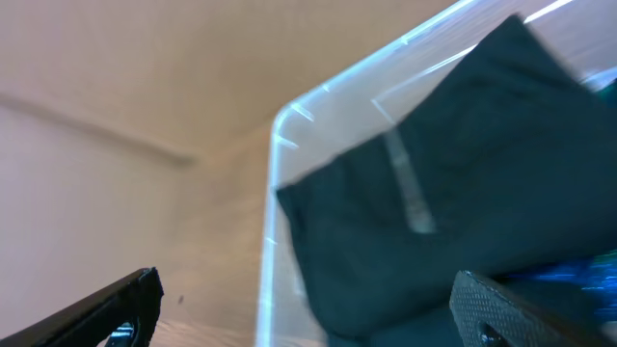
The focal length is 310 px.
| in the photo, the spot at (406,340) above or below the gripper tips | below |
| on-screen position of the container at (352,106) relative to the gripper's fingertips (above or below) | above |
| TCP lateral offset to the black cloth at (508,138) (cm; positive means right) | 12.4 |
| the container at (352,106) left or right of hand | right |
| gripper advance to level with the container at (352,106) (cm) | 23.2 |
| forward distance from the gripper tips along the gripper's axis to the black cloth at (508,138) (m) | 0.112 |
